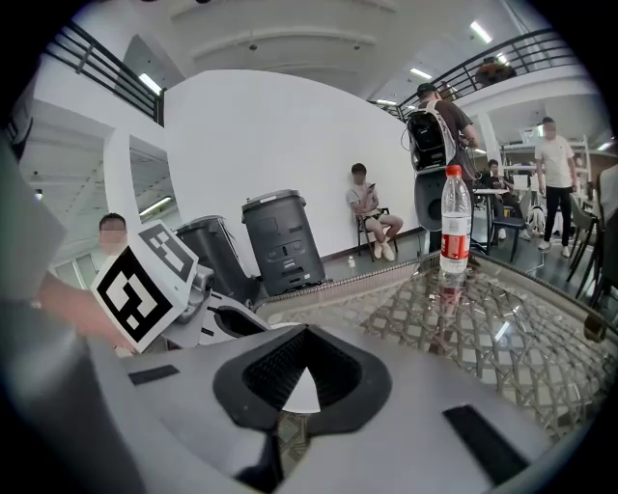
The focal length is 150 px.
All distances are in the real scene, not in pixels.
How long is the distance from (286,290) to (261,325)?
1.244 metres

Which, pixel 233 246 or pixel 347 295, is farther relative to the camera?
pixel 233 246

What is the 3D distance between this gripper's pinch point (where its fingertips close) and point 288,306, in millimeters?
241

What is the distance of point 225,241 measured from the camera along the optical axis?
1.325 m

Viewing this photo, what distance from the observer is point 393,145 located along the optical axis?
193.8 centimetres

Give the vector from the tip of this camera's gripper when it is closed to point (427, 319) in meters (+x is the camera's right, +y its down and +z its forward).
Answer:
(0.206, 0.062, 0.084)

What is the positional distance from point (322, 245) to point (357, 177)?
1084 millimetres

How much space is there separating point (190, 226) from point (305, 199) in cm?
138.3

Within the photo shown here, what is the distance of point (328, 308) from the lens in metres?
0.295

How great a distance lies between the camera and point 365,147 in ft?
6.114

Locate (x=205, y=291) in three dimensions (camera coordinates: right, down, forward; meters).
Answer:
(-0.107, 0.042, 0.131)

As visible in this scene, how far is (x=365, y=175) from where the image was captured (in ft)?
5.784

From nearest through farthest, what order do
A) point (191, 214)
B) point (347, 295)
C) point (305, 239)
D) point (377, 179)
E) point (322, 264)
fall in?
point (347, 295)
point (305, 239)
point (322, 264)
point (191, 214)
point (377, 179)

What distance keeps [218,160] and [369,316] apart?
7.270ft

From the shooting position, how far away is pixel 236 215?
175.2 cm

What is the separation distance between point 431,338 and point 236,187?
2.093 m

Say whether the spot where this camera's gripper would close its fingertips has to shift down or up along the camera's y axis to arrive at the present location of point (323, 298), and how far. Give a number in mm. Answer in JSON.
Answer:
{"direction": "down", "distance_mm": 57}

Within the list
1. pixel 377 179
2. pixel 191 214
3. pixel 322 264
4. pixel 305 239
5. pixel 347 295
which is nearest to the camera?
pixel 347 295

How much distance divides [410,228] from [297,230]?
2.319 metres

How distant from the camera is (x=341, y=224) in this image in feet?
6.885

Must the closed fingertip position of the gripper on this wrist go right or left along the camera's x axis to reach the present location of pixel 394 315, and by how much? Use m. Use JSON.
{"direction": "right", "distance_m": 0.162}

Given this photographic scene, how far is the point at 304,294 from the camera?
1.133 feet

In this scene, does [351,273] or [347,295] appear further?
[351,273]

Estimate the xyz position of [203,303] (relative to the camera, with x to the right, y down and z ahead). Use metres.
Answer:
(-0.108, 0.053, 0.126)

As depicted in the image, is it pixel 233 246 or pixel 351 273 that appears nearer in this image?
pixel 233 246

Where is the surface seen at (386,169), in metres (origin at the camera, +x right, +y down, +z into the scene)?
(1.277, -1.342, 2.021)

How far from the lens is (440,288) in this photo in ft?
0.779
